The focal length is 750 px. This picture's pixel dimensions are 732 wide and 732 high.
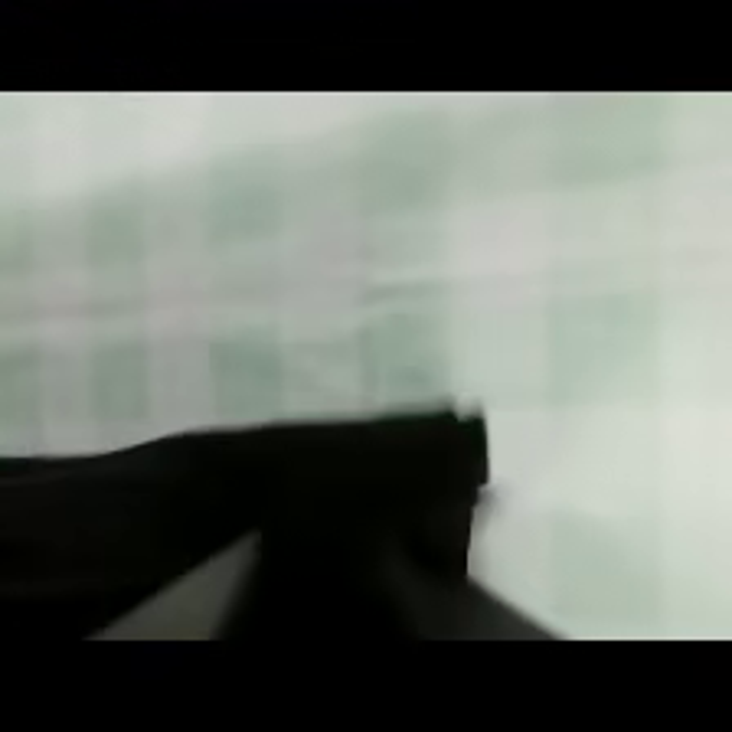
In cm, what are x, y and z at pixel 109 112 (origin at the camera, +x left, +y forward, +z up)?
(10.8, 38.8, 15.2)

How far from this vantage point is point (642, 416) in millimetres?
270

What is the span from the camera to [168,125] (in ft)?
1.22

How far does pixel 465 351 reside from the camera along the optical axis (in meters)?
0.30

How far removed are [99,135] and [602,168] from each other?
254 millimetres

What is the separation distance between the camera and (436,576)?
16.0 centimetres

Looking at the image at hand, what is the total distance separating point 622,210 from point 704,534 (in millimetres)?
118

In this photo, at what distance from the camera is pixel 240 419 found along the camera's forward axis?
0.35 metres

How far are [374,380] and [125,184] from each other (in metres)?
0.17

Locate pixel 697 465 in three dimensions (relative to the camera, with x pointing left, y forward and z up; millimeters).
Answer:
(-132, 262, -21)

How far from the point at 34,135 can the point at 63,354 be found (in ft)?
0.40

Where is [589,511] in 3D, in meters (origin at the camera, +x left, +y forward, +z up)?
(-0.102, 0.280, -0.039)

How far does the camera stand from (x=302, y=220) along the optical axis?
1.101 ft

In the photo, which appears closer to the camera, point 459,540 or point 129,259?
point 459,540

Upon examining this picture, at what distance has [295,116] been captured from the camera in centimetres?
33.5

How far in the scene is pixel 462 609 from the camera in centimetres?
14.3

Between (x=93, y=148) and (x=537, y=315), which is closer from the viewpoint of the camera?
(x=537, y=315)

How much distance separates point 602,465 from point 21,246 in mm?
330

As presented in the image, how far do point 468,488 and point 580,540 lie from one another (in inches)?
1.86

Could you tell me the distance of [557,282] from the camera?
28.2cm

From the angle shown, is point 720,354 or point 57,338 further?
point 57,338
